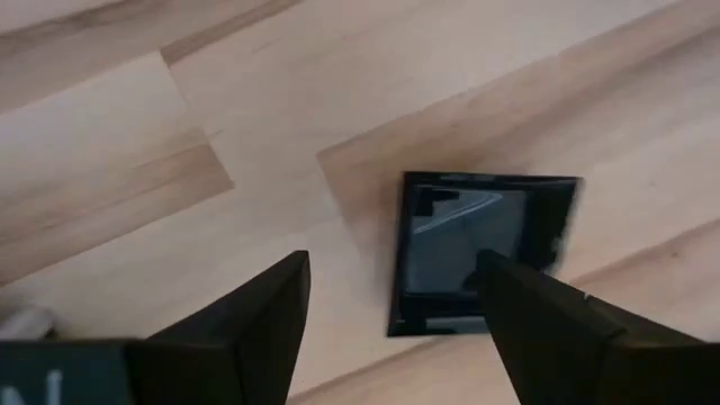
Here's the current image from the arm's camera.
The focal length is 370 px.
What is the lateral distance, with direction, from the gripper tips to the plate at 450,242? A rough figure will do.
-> right: 19mm
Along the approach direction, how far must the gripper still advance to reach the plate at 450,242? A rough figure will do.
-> 13mm
